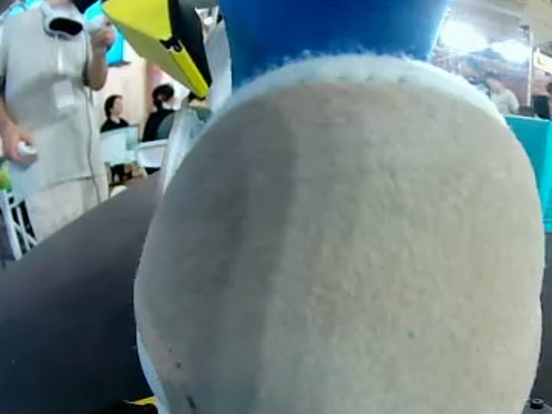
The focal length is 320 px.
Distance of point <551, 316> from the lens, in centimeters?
15.2 cm
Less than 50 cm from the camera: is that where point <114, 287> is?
yep
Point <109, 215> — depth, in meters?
0.445 m
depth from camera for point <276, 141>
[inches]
1.7 in
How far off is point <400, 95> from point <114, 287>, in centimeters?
25.8 cm
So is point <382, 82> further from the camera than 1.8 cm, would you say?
yep
